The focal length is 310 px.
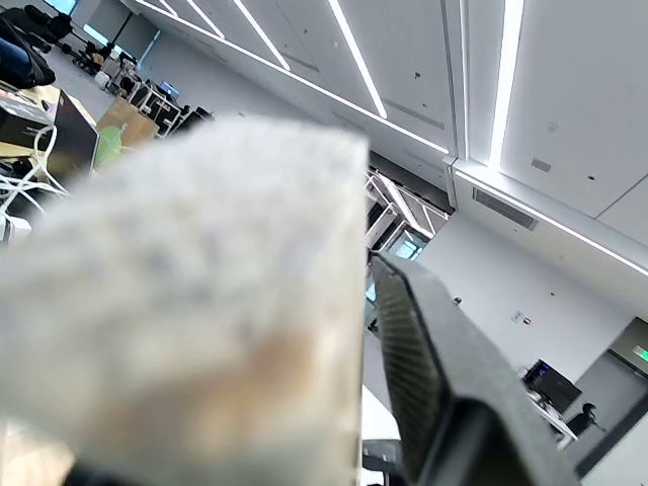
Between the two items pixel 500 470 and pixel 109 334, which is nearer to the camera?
pixel 500 470

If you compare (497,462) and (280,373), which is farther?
(280,373)

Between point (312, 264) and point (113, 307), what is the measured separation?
0.049 meters

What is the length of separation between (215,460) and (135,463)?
0.63 inches

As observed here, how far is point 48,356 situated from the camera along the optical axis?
68mm

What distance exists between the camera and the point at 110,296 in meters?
0.076

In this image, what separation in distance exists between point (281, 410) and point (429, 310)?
0.128 feet

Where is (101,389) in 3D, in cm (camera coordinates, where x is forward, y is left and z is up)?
(6.6, 4.7, -3.0)

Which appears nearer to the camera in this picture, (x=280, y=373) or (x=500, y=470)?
(x=500, y=470)

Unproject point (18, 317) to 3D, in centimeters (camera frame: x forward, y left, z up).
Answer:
(7.2, 7.2, -1.6)

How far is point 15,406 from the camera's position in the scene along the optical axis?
0.063m

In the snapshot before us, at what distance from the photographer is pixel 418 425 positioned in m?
0.062

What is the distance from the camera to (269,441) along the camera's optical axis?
2.54 inches

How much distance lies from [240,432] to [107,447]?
0.026m

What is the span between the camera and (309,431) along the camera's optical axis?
0.221ft

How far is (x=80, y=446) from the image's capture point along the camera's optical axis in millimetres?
61

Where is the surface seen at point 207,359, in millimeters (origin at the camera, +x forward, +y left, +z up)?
(70, 26, -25)

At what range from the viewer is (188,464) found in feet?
0.209

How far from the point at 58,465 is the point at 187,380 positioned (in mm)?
411

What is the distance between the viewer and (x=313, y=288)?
0.242 feet
